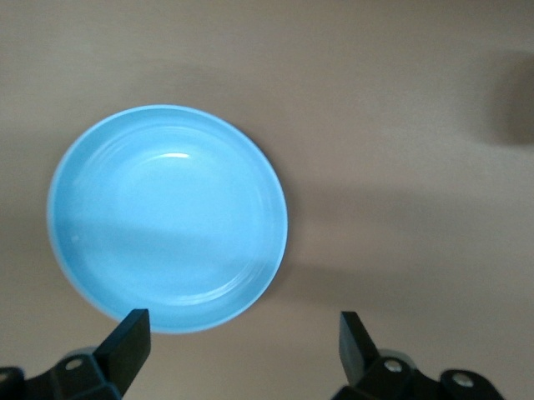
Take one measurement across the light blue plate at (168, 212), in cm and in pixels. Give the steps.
Physical span ≈ 20.1 cm
Opposite edges: (52, 180), (282, 254)
Span in the image = √((282 − 52)² + (254 − 180)²) = 242 px
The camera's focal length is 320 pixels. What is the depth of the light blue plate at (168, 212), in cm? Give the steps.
Depth = focal length × physical span ÷ span in the image = 320 × 20.1 ÷ 242 = 26.6 cm
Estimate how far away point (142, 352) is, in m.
0.142
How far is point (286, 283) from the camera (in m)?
0.307
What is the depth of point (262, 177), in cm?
27.2
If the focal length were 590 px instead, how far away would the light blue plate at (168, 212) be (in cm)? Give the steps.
Depth = focal length × physical span ÷ span in the image = 590 × 20.1 ÷ 242 = 49.0 cm
